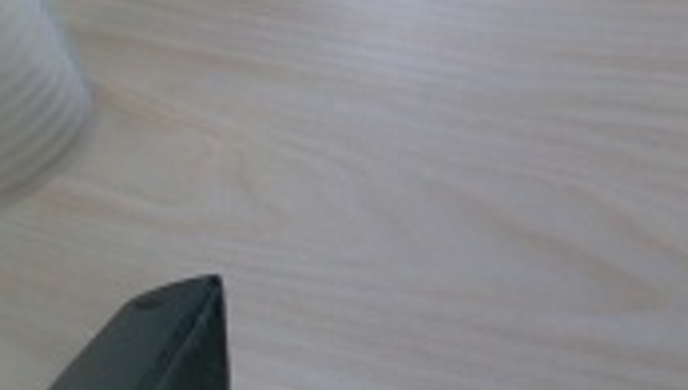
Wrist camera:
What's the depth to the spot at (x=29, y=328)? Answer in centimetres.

21.6cm.

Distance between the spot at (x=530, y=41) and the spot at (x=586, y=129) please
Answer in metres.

0.042m.

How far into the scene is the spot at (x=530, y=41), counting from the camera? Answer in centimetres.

25.5cm.

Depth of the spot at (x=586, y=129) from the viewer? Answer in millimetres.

224mm.

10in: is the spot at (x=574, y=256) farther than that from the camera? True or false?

False.

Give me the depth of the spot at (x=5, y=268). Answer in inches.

9.2in.

